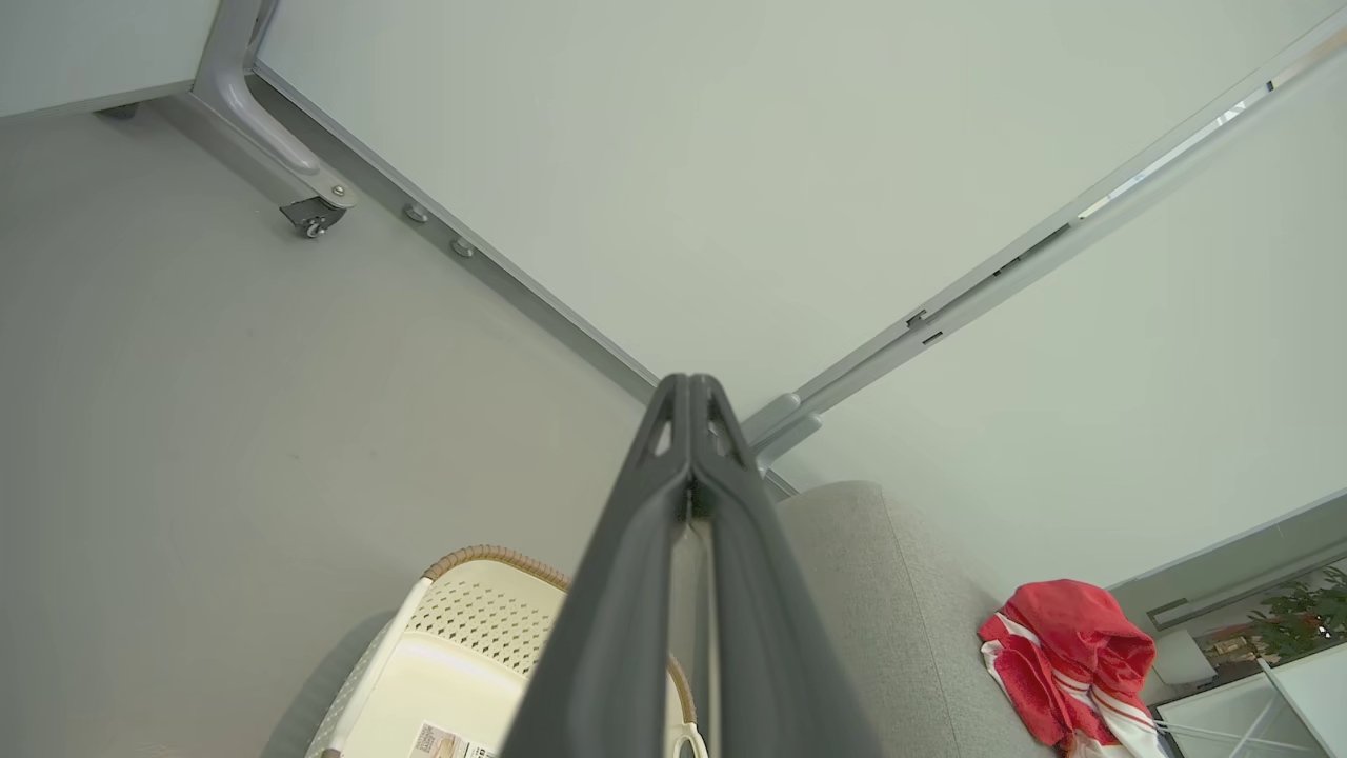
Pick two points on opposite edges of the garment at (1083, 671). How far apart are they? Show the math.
Physical size ~ 15.3 cm
Edge pixels: (997, 680), (1150, 665)
Size in the image = sqrt((1150 - 997)**2 + (680 - 665)**2) = 154 px
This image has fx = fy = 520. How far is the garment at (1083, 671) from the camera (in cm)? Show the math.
Depth = focal length * physical size / size in the image = 520 * 15.3 / 154 = 51.7 cm
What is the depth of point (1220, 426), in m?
0.925
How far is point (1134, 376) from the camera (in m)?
0.874
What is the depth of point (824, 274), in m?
0.804
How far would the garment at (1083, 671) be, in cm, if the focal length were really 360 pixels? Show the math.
Depth = focal length * physical size / size in the image = 360 * 15.3 / 154 = 35.8 cm
